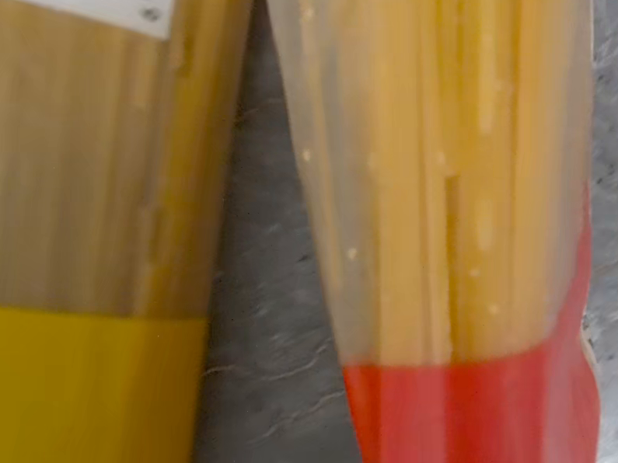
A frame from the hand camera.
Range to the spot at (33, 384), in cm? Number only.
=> 10.3
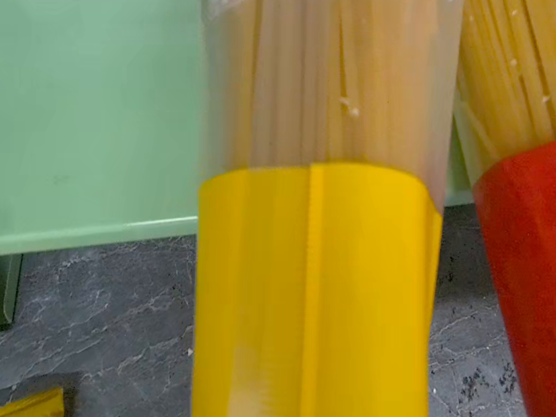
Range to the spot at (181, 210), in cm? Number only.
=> 12.8
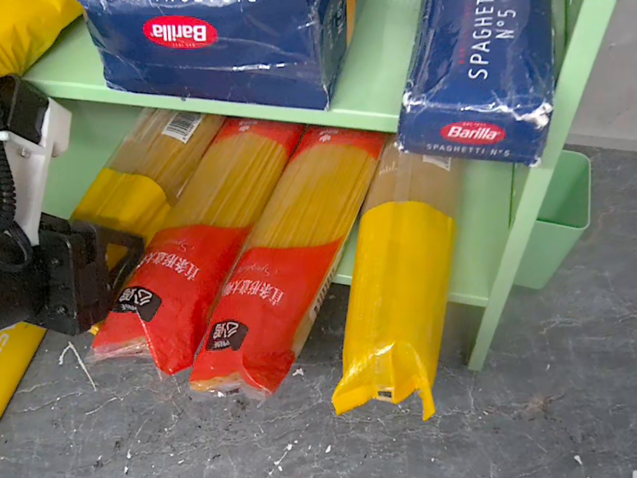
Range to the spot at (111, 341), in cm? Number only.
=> 37.4
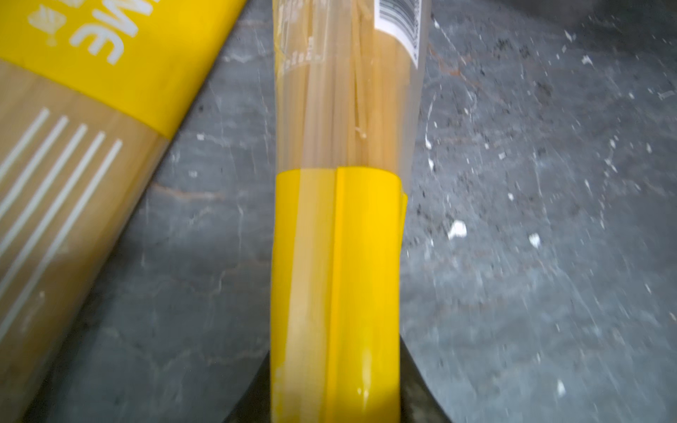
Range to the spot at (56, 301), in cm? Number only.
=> 7.9
